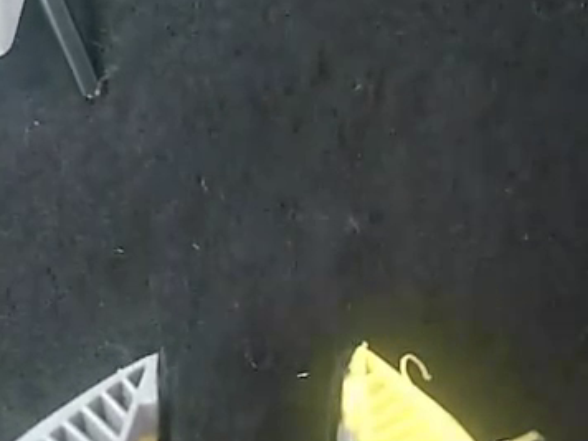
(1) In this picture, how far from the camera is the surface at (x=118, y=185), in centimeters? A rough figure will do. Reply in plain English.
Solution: The surface at (x=118, y=185) is at a depth of 15 centimeters.
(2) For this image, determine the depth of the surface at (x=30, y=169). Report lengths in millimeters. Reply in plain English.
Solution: The camera is separated from the surface at (x=30, y=169) by 155 millimeters.
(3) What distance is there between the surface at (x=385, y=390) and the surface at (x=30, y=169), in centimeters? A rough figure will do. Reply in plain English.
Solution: The surface at (x=385, y=390) and the surface at (x=30, y=169) sit about 9 centimeters from each other.
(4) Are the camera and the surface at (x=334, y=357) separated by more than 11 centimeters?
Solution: yes
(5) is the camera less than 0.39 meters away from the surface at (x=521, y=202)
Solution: yes
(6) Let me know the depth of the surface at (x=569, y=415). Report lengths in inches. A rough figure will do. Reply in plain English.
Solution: The depth of the surface at (x=569, y=415) is 6 inches.
